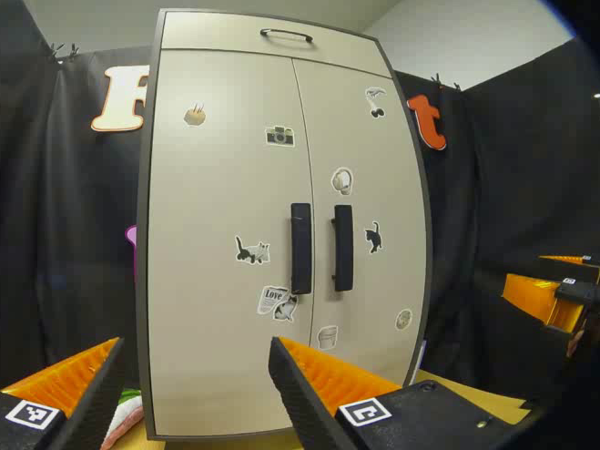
Operator: Please determine how far apart the point at x=106, y=321 and the point at x=133, y=263 are. In meters, please. No need to be exact.
Robot: 0.21 metres
Operator: Find which of the point at x=230, y=395 and the point at x=31, y=96 lies farther from the camera.
Robot: the point at x=31, y=96
Operator: Roughly how far is the point at x=31, y=96 from the point at x=230, y=395 in the actual scene (meters)? No need to be exact.
Robot: 0.96 metres
Operator: What is the distance between the camera and the point at x=194, y=137 (meters)? No need to be exact.
Robot: 0.38 metres
